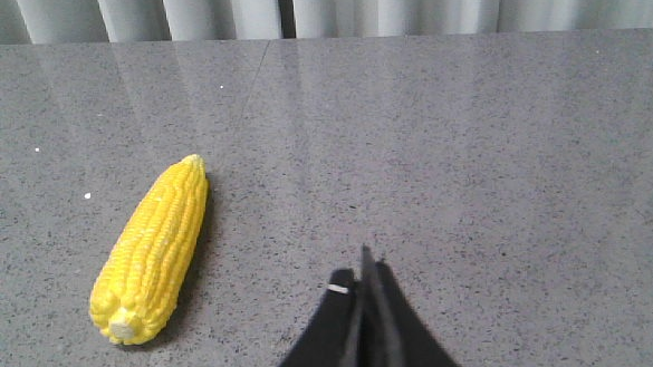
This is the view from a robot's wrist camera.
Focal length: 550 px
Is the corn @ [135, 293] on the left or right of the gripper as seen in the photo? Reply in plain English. Going by the photo, left.
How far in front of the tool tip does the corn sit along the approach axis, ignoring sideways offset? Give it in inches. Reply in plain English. Close to 7.2 inches.
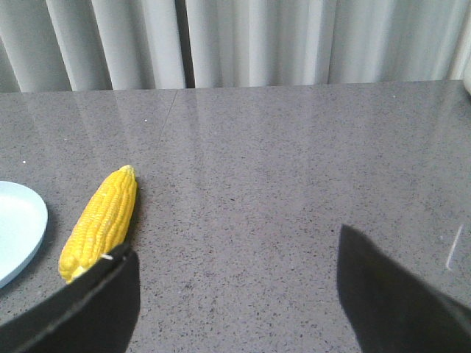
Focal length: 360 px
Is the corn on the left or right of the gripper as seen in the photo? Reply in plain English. Going by the photo, left.
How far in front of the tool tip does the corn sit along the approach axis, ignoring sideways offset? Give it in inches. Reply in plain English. Close to 8.4 inches.
